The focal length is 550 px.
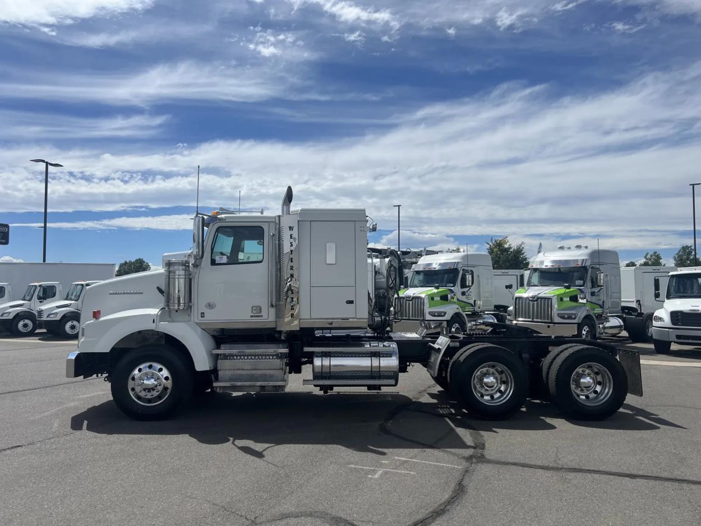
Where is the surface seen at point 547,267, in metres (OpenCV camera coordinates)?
(6.64, 0.14, 18.61)

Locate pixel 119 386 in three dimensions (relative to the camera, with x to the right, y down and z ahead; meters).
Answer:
(-3.17, 1.69, 7.56)

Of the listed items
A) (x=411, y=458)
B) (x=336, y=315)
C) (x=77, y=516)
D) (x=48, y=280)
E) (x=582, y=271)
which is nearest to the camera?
(x=77, y=516)

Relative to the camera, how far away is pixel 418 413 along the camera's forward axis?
826cm

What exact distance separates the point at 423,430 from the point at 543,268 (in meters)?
13.0

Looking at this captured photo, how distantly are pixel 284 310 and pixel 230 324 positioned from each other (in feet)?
2.60

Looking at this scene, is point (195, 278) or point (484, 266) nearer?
point (195, 278)

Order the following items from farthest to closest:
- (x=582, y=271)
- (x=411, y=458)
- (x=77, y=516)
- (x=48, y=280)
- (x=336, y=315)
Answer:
(x=48, y=280) > (x=582, y=271) > (x=336, y=315) > (x=411, y=458) > (x=77, y=516)

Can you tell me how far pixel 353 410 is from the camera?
8.49 metres

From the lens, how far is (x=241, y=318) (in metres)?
7.82

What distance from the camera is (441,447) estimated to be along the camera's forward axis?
651 centimetres

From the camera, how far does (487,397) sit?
7.90m

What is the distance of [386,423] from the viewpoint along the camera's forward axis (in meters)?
7.64

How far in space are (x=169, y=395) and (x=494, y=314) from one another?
1092 centimetres

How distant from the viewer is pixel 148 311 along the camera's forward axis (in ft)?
25.7

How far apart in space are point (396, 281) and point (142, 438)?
431cm

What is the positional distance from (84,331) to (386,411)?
4512 millimetres

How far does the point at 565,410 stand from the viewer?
7871 mm

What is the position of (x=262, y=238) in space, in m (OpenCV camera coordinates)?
(-1.26, -0.35, 7.87)

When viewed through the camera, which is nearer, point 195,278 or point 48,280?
point 195,278

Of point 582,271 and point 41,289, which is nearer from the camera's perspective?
point 582,271

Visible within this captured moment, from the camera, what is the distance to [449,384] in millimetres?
8102

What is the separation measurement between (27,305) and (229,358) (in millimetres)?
19433
